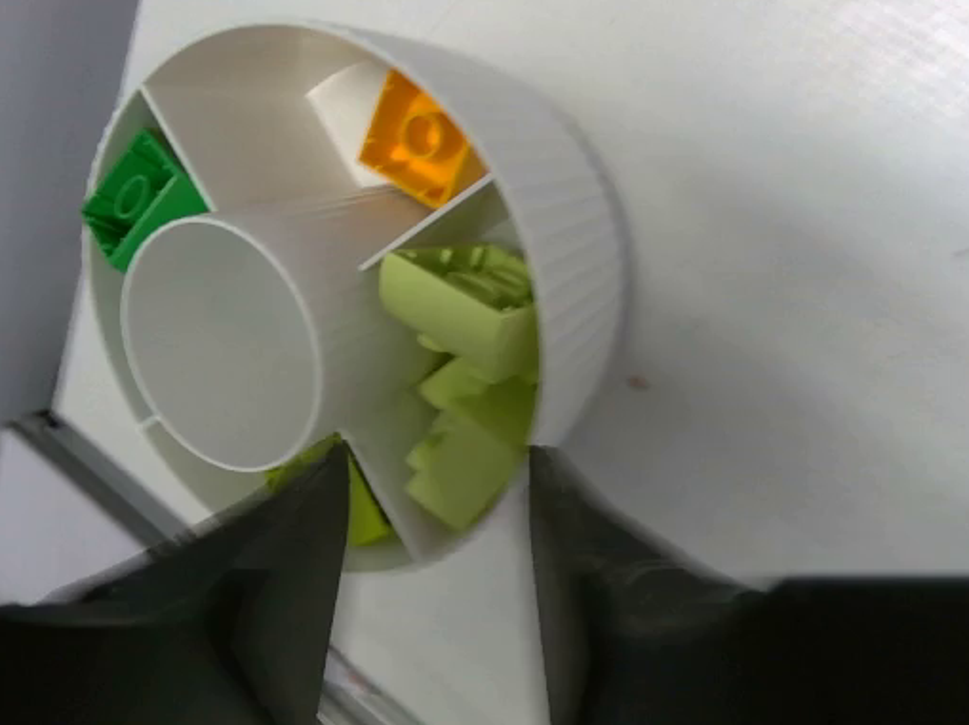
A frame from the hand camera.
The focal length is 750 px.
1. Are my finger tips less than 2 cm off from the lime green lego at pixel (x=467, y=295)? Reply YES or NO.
NO
